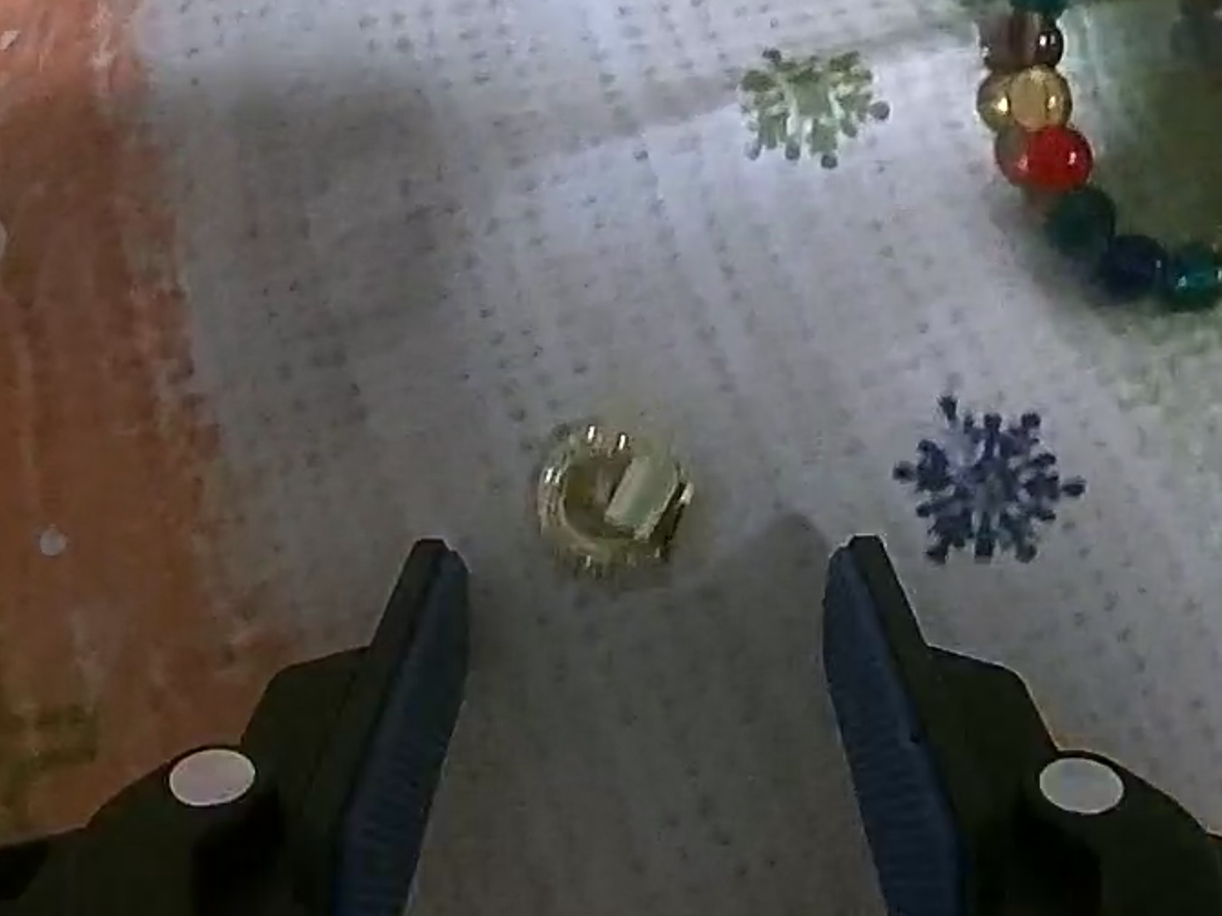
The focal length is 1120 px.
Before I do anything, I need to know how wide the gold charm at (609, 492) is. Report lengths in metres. 0.017 metres
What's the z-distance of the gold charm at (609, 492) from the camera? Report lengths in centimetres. 12.9 centimetres
